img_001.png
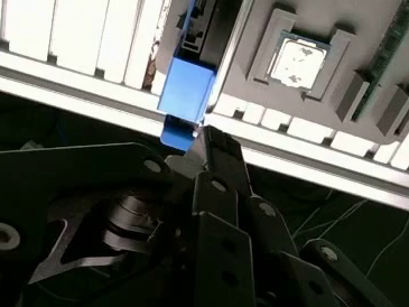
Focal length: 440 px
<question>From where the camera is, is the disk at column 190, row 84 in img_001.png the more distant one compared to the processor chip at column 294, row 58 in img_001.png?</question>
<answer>No</answer>
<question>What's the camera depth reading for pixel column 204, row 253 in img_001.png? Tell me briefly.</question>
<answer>8.8 cm, roughly.</answer>
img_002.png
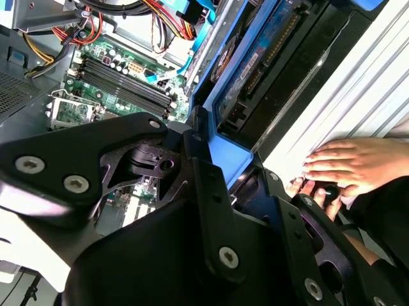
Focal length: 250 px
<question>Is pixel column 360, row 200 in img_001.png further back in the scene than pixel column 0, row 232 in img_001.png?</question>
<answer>Yes</answer>
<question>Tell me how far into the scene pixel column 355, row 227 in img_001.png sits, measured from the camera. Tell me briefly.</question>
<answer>Depth: 145.5 cm.</answer>
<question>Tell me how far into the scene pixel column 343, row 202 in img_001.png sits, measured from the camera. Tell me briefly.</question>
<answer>Roughly 140.9 cm.</answer>
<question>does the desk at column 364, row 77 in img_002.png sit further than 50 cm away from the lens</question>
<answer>No</answer>
